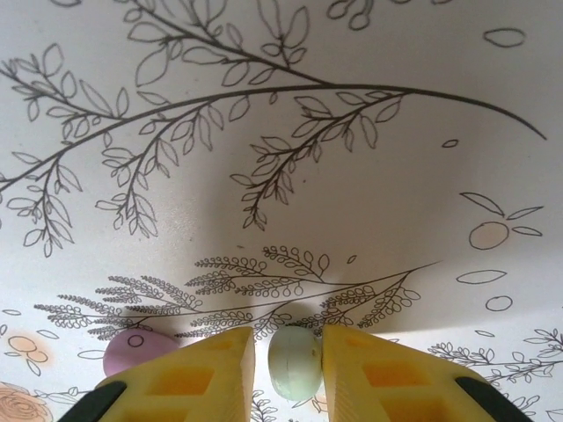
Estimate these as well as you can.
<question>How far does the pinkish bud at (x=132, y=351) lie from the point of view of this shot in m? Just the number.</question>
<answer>0.09</answer>
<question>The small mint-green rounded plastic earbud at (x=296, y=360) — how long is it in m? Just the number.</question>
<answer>0.02</answer>
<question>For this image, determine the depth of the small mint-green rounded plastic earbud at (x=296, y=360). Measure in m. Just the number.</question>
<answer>0.09</answer>
